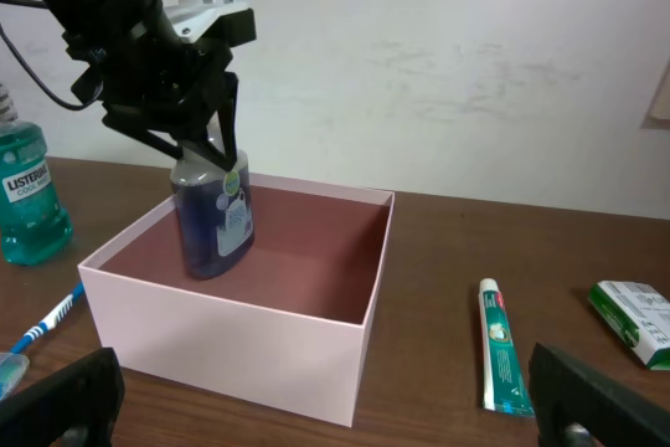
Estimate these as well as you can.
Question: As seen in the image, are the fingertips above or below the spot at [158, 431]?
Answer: above

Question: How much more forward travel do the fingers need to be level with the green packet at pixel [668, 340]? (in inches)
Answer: around 7.0in

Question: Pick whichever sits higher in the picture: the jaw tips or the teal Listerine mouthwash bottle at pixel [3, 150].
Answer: the teal Listerine mouthwash bottle at pixel [3, 150]

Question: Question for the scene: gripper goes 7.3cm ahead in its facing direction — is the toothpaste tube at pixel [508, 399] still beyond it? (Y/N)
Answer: Y

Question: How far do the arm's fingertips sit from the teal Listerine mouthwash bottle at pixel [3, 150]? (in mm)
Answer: around 404mm

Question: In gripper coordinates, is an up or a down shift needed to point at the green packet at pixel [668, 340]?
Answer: down

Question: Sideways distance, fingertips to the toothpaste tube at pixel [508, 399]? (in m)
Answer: 0.136m right

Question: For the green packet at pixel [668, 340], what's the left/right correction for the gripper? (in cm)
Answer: 27.7cm right

